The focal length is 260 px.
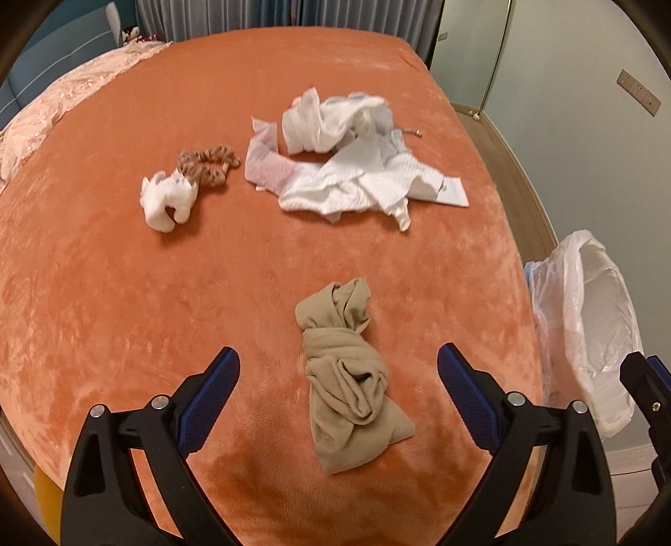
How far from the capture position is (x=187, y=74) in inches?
18.08

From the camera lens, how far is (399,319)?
184 mm

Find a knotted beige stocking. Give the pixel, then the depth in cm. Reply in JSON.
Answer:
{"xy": [348, 378], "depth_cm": 12.1}

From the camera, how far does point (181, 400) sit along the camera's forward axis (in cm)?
6.8

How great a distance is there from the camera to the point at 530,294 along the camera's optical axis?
0.235 metres

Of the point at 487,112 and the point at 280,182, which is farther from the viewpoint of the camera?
the point at 487,112

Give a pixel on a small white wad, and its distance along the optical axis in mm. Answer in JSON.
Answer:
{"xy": [165, 200], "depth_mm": 180}

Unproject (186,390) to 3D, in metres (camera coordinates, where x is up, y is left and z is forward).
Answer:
(-0.042, 0.053, 0.074)

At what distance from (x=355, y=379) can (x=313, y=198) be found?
0.154 m

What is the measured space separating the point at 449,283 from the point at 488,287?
4.4 cm

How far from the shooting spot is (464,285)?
0.667 ft

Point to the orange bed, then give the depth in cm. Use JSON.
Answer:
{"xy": [126, 315], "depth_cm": 16.1}

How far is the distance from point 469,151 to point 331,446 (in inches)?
15.87

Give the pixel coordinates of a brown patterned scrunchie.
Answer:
[208,165]

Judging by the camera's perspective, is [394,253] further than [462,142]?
No

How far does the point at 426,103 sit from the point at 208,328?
19.89 inches

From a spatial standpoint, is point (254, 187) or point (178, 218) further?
point (254, 187)

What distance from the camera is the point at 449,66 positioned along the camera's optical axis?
4.316ft

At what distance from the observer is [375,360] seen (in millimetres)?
129

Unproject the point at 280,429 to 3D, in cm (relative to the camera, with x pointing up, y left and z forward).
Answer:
(-9.9, 3.5, 13.9)

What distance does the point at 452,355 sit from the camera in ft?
0.319
